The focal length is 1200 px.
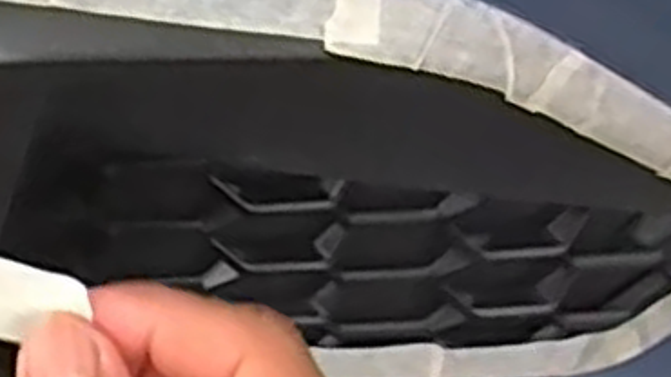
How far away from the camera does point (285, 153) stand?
0.331 m

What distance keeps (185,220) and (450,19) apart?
16.8 centimetres

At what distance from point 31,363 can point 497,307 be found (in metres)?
0.229

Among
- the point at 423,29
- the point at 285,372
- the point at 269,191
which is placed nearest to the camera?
the point at 285,372

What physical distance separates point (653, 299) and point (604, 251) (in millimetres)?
26

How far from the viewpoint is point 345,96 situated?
0.328 metres

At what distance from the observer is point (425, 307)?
43.1 cm

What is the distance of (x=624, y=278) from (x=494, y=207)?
6.0cm

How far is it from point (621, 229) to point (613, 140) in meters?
0.156

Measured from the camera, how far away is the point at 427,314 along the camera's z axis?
43.2 cm

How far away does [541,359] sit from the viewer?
1.446ft

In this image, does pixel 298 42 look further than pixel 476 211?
No

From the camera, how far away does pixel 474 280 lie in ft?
1.393

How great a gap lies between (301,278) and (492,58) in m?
0.182

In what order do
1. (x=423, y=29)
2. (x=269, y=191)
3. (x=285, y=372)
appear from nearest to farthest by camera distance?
(x=285, y=372)
(x=423, y=29)
(x=269, y=191)

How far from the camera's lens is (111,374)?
225mm

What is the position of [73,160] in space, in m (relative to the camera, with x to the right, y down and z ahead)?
(-0.081, -0.009, 0.366)

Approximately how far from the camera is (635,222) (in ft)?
1.411

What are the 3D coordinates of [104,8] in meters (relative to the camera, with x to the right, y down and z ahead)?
(-0.046, -0.036, 0.235)

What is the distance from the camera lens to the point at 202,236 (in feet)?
1.296

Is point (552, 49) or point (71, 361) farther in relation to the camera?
point (552, 49)

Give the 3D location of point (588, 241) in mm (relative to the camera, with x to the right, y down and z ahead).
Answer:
(88, 19, 428)

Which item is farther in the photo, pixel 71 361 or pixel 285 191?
pixel 285 191
